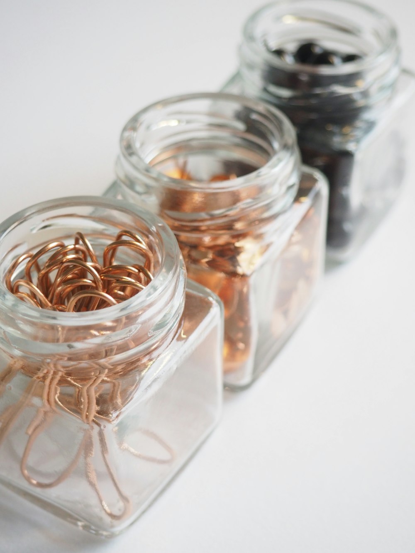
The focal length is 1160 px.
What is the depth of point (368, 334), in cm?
28.5
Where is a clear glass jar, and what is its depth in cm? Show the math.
Location: (233, 213)
Opposite edges: (182, 98), (284, 341)
Apparent span = sqrt((284 - 182)**2 + (341 - 98)**2) = 264 px
Actual span ~ 5.9 cm
Depth = focal length * actual span / apparent span = 1160 * 5.9 / 264 = 25.9 cm
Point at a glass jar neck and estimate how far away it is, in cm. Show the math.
Location: (209, 161)
Opposite edges: (119, 156), (299, 166)
Apparent span = sqrt((299 - 119)**2 + (166 - 156)**2) = 180 px
Actual span ~ 4.0 cm
Depth = focal length * actual span / apparent span = 1160 * 4.0 / 180 = 25.8 cm
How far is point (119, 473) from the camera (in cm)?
23.2
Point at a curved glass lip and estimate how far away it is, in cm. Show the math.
Location: (206, 185)
Opposite edges: (121, 147), (295, 137)
Apparent span = sqrt((295 - 121)**2 + (147 - 137)**2) = 174 px
Actual span ~ 3.8 cm
Depth = focal length * actual span / apparent span = 1160 * 3.8 / 174 = 25.3 cm
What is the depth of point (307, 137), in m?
0.278
